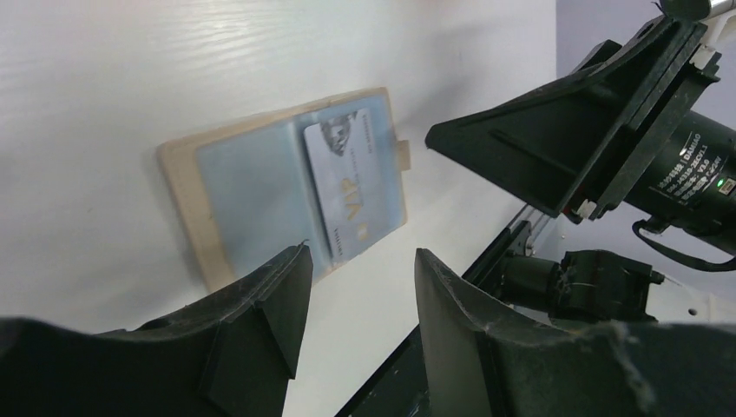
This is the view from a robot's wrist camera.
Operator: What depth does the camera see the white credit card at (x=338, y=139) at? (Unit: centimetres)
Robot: 23.3 cm
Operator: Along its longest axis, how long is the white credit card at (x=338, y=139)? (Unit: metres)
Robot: 0.090 m
